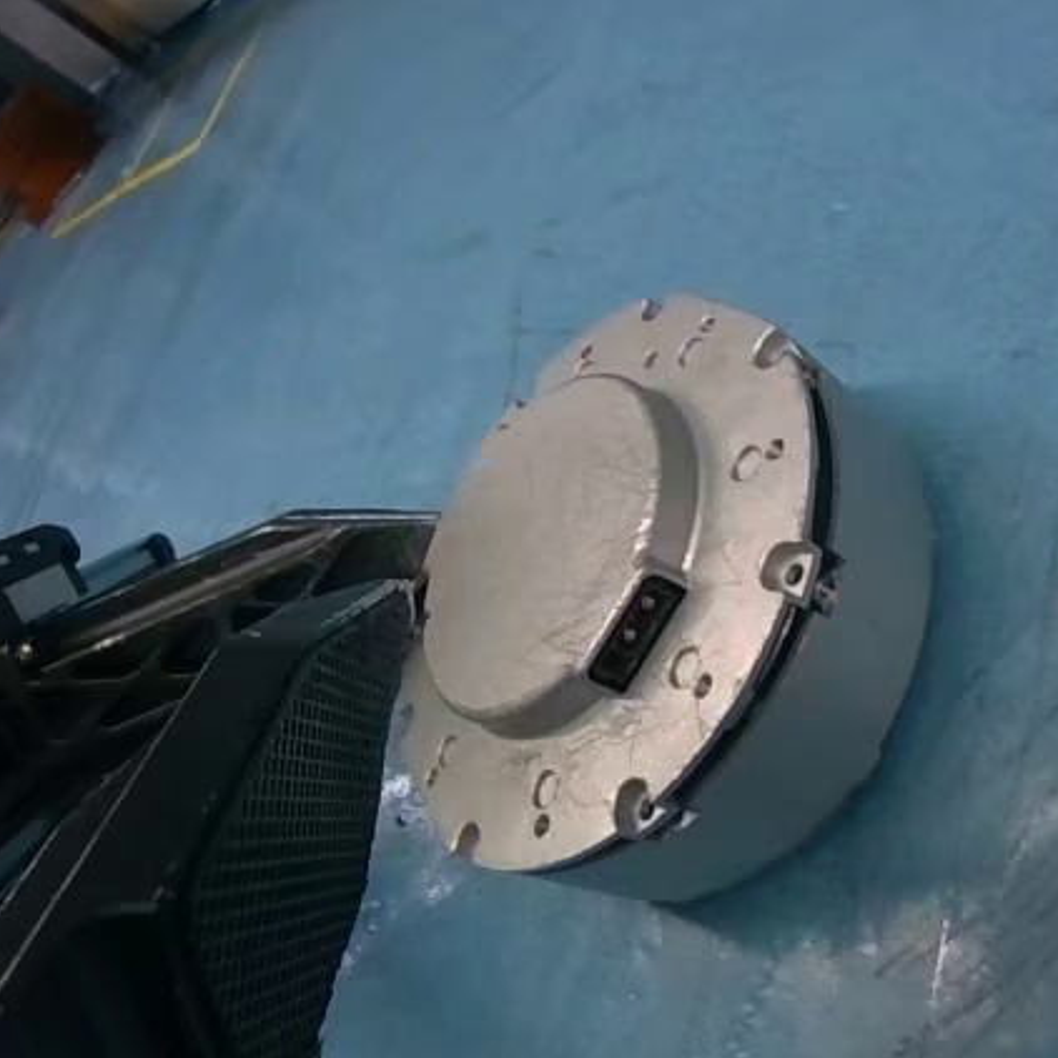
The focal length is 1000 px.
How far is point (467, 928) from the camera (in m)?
0.195
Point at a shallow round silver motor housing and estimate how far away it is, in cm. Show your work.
Pixel: (660, 668)
Opposite edges: (616, 890), (732, 312)
Span in the image = √((732 - 616)² + (890 - 312)²) = 590 px
True span ≈ 8.6 cm
Distance from the camera = focal length × true span / span in the image = 1000 × 8.6 / 590 = 14.6 cm
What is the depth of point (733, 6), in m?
0.281
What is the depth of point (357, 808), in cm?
8.9
